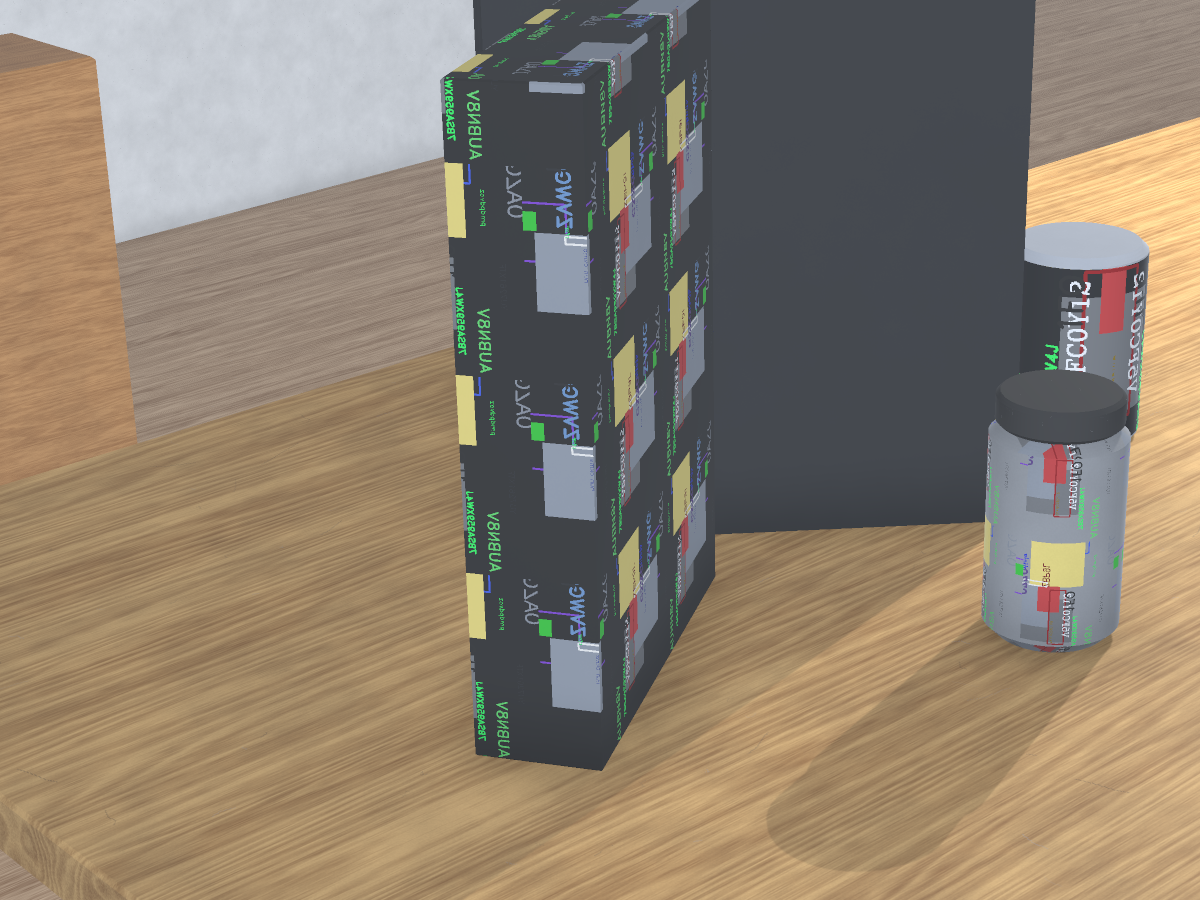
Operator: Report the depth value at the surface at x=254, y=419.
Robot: 1.350 metres, roughly.
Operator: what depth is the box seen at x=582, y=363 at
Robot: Maybe 0.902 metres.
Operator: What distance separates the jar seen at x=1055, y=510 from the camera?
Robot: 1.025 metres.
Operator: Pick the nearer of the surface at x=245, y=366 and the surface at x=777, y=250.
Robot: The surface at x=777, y=250 sits closer.
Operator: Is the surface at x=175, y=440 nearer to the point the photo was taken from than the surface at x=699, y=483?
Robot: nope
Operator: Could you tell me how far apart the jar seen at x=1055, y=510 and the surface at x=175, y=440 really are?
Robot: 0.531 metres or so.
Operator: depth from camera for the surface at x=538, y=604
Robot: Close to 0.948 metres.
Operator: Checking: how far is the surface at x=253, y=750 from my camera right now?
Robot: 0.994 metres or so.
